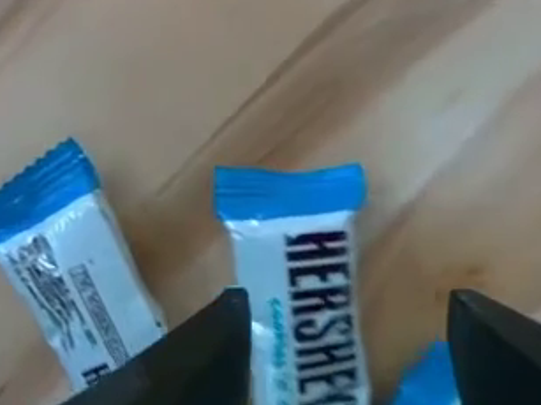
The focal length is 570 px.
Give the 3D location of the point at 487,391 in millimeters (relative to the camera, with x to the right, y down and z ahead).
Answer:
(34, 29, 86)

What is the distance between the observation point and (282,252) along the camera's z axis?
12.8 centimetres

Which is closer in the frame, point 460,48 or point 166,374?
point 166,374

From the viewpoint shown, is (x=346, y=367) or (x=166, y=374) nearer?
(x=166, y=374)

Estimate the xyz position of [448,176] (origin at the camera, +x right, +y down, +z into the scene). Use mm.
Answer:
(43, -6, 135)

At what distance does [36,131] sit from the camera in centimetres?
14.3

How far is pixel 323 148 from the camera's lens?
137 mm

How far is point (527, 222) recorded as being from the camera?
0.440ft

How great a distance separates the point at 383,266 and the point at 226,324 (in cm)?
6.1

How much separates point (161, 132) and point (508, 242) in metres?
0.088

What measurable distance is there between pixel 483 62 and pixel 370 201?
42 mm

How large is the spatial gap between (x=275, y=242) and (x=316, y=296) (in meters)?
0.015

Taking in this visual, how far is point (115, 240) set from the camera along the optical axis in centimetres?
13.0

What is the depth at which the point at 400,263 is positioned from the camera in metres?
0.138

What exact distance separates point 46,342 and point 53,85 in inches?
2.55

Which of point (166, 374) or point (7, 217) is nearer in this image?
point (166, 374)

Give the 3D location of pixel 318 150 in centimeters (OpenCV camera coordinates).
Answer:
(1.2, -1.2, 13.7)

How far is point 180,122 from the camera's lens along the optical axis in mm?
139

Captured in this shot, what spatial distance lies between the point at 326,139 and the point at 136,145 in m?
0.046

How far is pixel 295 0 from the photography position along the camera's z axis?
134mm

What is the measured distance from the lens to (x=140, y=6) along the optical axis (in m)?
0.137
